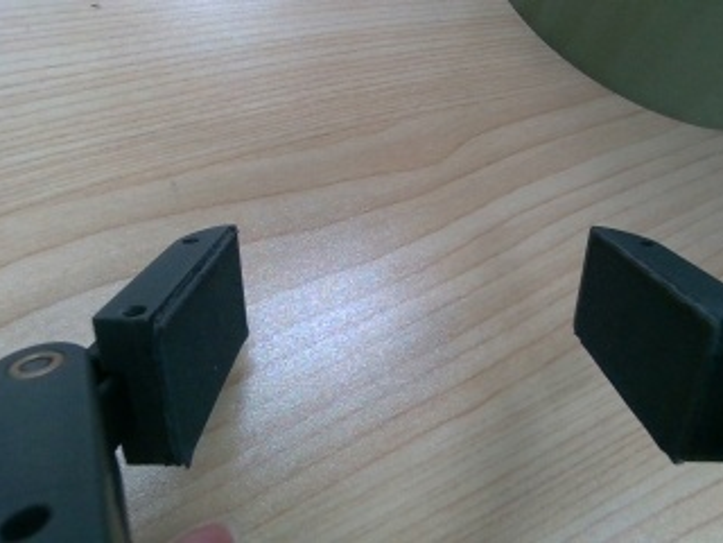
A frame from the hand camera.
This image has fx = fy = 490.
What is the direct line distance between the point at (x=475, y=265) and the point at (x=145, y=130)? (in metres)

0.10

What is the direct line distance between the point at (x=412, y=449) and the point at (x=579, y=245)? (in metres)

0.08

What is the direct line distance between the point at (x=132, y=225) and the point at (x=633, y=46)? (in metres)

0.17

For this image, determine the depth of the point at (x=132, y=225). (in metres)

0.12

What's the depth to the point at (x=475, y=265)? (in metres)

0.13

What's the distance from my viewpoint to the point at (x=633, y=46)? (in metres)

0.16

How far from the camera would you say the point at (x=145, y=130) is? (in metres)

0.14

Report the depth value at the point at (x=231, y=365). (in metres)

0.10

